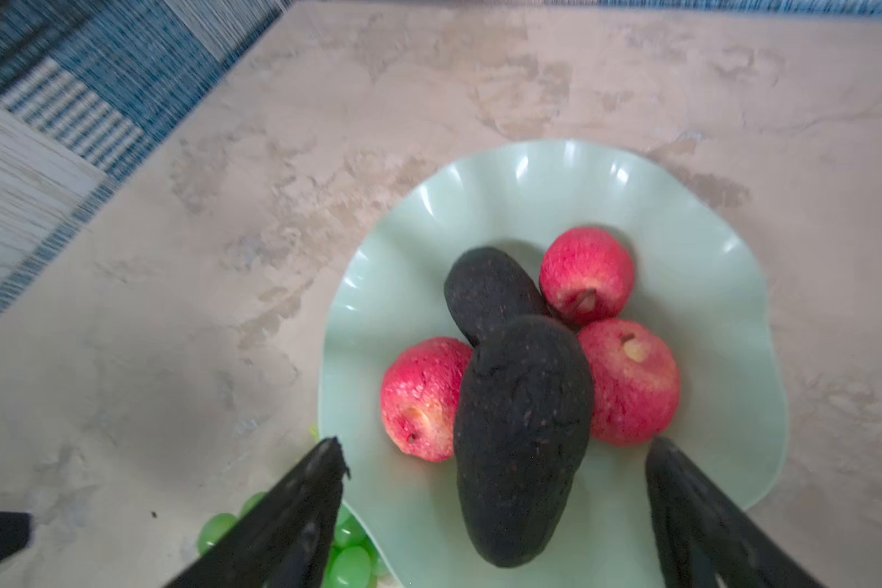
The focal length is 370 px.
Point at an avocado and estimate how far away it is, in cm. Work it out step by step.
Pixel: (524, 409)
Opposite edges: (454, 430), (584, 452)
Apparent span = √((584 − 454)² + (452 − 430)²) = 132 px
True span ≈ 5.1 cm
Depth = focal length × true span / apparent span = 370 × 5.1 / 132 = 14.3 cm
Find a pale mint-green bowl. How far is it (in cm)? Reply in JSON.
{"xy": [513, 195], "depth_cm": 25.2}
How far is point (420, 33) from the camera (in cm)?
44.5
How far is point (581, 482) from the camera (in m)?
0.192
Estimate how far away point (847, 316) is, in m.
0.211
